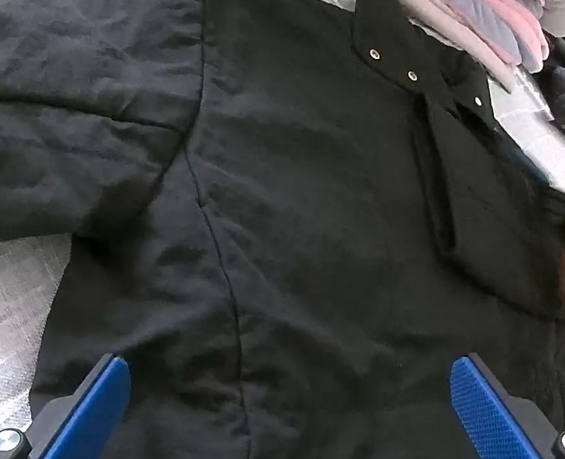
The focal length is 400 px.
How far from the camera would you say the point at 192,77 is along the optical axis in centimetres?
18.9

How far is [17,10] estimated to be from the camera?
117mm

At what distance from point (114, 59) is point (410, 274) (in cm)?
20.2

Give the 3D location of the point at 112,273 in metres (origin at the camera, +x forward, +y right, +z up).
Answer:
(0.129, -0.059, -0.015)

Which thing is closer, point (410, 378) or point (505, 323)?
point (410, 378)

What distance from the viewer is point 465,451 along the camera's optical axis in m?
0.206

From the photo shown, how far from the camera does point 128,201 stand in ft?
0.431

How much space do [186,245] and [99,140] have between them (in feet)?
0.163

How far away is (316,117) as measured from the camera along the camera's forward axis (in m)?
0.244

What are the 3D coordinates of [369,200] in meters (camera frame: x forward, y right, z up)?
(0.240, 0.053, 0.018)

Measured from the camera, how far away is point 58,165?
0.117 meters

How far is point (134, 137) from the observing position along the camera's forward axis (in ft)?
0.461

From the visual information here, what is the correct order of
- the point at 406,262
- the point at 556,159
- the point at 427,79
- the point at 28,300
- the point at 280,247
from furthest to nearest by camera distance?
the point at 556,159 > the point at 427,79 > the point at 406,262 > the point at 280,247 > the point at 28,300

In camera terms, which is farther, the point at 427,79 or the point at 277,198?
the point at 427,79

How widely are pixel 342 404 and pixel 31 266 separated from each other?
14.2cm

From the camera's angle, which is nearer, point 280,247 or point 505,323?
point 280,247

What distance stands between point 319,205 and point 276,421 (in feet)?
0.363

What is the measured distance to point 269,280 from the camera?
157 mm

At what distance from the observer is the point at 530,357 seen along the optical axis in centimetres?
29.9

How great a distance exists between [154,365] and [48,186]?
6.8 cm

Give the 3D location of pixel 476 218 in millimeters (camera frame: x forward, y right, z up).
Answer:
(310, 164, 11)

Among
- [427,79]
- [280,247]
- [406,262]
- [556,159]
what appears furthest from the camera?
[556,159]

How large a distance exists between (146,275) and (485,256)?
267 mm
